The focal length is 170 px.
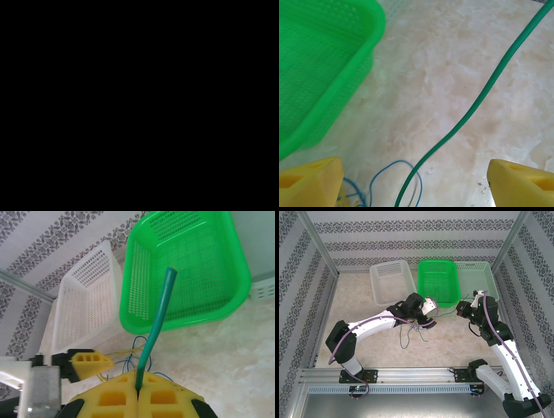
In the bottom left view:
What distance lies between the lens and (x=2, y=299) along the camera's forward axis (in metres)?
0.760

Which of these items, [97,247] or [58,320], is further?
[97,247]

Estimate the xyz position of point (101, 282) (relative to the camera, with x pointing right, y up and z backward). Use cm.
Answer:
(-14.5, 13.5, -67.4)

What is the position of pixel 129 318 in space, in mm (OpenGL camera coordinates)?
(-18, -4, -390)

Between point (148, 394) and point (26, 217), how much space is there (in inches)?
27.66

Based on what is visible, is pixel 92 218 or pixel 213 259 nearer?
pixel 213 259

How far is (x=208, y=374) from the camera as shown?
1.060 ft

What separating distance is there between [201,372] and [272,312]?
0.169 meters

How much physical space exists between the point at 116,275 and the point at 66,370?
324 mm

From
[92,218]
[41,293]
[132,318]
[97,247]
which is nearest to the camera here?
[132,318]

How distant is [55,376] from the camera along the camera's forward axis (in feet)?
0.514

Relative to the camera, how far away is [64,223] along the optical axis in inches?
22.23

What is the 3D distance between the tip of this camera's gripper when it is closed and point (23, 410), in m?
0.111

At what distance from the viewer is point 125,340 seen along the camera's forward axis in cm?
48.5

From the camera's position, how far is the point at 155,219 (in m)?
0.497

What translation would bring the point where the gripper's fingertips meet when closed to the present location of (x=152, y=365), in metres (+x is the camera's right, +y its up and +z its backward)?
(0.035, -0.082, -0.310)

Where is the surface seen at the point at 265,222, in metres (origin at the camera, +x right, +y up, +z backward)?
(0.287, 0.210, -0.376)

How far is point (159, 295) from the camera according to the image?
0.473 metres

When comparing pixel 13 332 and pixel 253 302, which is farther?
pixel 13 332

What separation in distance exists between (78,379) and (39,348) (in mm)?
631

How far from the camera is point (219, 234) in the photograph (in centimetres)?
39.7

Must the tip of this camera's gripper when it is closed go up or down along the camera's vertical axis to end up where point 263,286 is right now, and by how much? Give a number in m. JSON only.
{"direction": "up", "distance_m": 0.081}

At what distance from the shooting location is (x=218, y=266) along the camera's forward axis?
0.396 meters

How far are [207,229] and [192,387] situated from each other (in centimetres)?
41.0

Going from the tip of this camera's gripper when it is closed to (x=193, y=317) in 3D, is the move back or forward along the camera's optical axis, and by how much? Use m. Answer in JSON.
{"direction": "forward", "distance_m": 0.191}

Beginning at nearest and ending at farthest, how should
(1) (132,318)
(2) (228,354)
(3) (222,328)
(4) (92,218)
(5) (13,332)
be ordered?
(2) (228,354) → (3) (222,328) → (1) (132,318) → (4) (92,218) → (5) (13,332)

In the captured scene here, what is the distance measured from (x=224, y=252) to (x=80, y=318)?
50.0 centimetres
